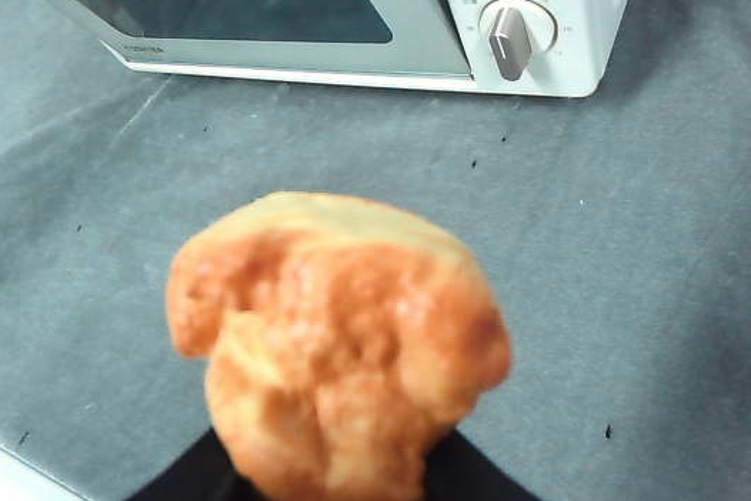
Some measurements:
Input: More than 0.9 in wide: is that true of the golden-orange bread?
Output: Yep.
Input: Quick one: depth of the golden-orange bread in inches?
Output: 3.1
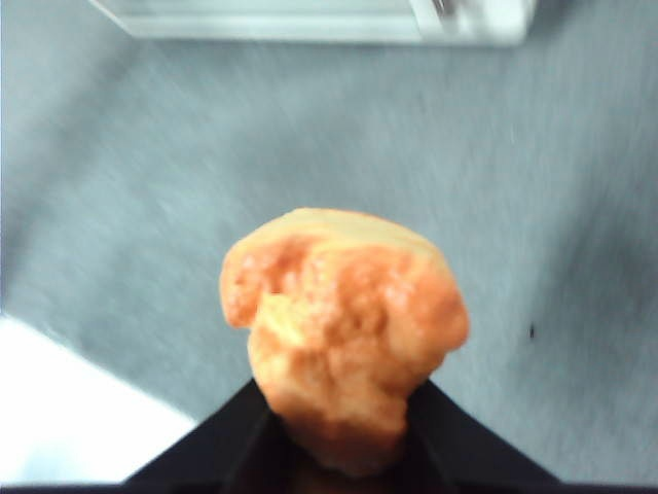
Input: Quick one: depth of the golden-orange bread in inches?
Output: 3.1
